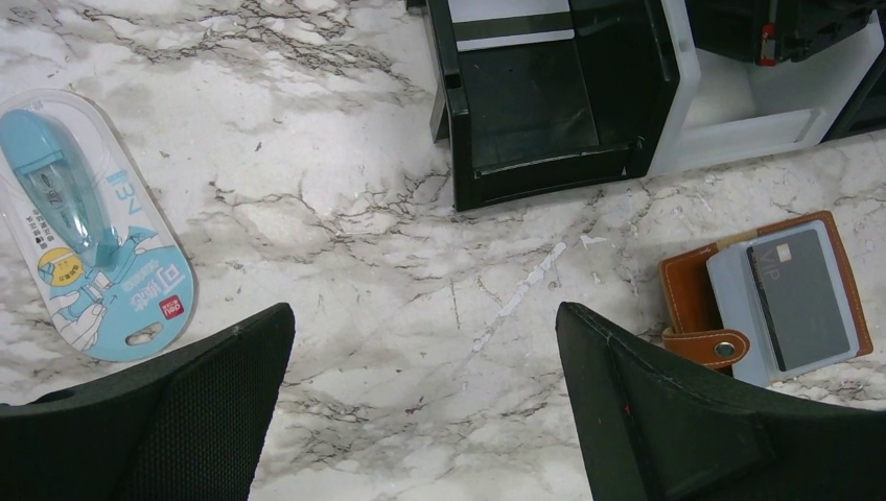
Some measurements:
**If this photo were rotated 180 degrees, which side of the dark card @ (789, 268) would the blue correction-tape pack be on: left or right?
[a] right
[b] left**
a

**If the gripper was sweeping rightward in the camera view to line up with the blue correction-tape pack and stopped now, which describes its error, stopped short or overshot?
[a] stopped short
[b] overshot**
b

